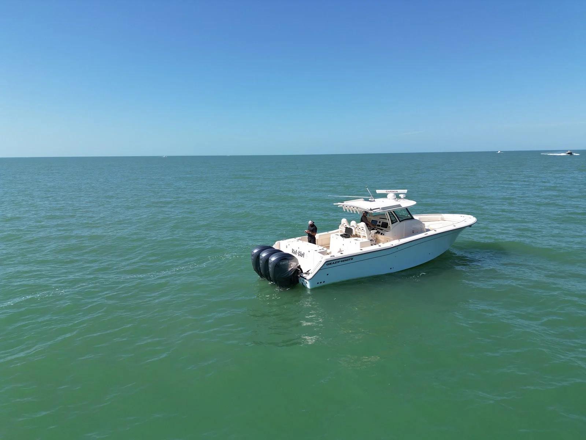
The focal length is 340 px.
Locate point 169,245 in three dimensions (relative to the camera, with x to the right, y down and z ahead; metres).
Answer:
(-6.87, 1.40, 18.69)

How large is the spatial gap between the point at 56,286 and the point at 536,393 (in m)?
15.8

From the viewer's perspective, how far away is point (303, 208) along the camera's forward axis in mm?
28250

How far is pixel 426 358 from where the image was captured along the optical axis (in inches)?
334

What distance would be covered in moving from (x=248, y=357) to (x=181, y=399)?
1.92m

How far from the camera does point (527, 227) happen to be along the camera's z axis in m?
20.1

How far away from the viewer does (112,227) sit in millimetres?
22828

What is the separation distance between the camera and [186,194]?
40.2 metres

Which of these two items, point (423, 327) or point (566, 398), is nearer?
point (566, 398)

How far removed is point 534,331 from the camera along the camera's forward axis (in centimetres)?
956

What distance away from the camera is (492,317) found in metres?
10.4

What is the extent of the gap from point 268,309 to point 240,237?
920 cm

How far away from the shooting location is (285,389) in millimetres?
7551

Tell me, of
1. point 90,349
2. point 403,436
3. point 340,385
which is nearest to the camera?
point 403,436

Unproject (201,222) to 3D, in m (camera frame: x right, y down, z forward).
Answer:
(-6.53, 0.20, 23.97)

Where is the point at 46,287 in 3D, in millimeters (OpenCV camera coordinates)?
(-9682, 2652, 13164)

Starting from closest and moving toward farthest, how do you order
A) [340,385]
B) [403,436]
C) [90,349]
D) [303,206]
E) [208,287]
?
[403,436], [340,385], [90,349], [208,287], [303,206]

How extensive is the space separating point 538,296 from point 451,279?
284 centimetres

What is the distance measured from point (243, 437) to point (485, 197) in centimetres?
3239

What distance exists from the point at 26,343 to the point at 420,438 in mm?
10491

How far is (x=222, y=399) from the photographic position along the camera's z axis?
23.9 ft

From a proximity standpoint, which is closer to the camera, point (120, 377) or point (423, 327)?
point (120, 377)

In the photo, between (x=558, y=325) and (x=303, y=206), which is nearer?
(x=558, y=325)
